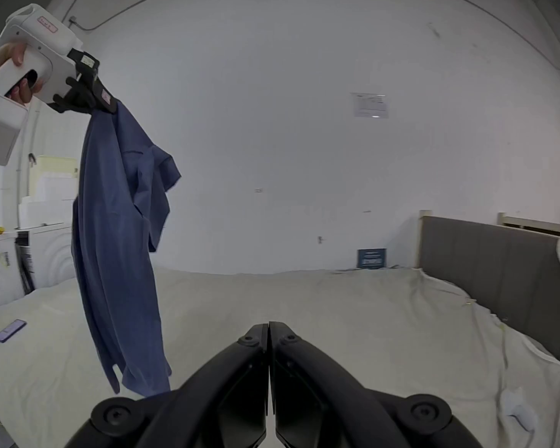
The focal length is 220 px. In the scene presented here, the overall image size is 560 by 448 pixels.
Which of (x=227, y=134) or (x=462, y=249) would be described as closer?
(x=462, y=249)

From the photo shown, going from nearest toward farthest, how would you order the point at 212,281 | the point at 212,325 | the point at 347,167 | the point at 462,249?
1. the point at 212,325
2. the point at 462,249
3. the point at 212,281
4. the point at 347,167

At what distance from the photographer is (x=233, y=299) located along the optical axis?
0.829 metres

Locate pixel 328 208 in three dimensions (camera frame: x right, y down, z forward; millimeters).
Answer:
(271, -86, 1188)

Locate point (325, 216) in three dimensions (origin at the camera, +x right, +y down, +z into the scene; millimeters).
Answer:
(255, -41, 1194)

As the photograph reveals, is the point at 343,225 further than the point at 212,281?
Yes

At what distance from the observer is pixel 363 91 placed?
43.43 inches

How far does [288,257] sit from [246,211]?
1.167 feet

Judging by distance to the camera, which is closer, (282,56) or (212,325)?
(212,325)

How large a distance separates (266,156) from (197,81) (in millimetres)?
731

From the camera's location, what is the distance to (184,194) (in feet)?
4.085

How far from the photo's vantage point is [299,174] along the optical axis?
3.887 feet

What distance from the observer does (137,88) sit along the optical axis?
1.205 metres

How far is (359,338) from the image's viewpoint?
0.526 meters

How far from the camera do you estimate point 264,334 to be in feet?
0.306

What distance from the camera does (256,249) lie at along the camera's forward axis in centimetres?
123.5

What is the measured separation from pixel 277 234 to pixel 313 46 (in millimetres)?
1233

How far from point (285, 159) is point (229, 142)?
34.7 cm

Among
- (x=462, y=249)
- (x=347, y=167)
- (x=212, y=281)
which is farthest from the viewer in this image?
(x=347, y=167)

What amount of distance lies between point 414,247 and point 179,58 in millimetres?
2033

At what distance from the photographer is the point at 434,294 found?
68.9 centimetres

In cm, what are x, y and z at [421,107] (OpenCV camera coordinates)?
(90.7, -74.4, 106.9)

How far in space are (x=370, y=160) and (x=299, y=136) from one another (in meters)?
0.424
